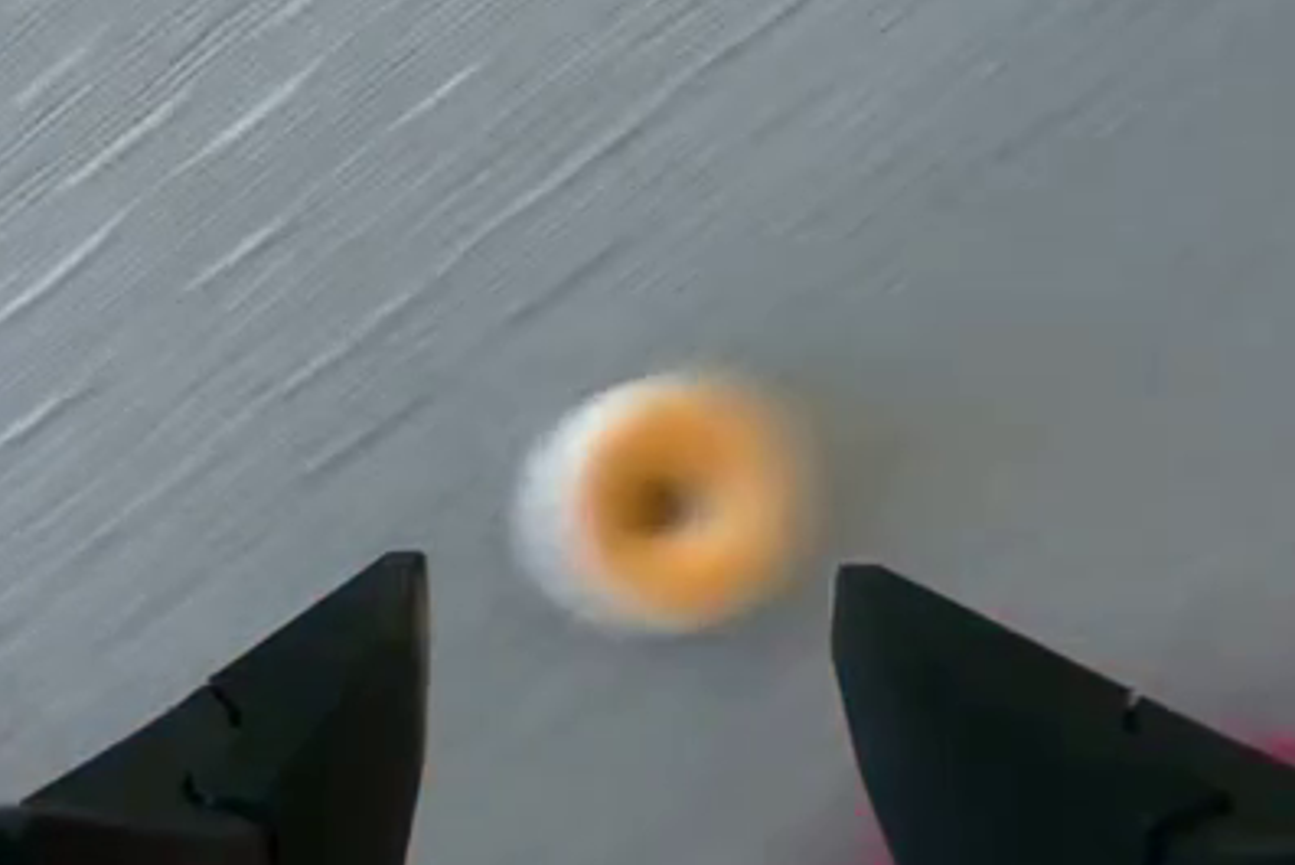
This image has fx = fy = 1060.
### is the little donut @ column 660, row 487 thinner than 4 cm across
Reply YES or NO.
NO

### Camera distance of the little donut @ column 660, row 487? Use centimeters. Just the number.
23.6

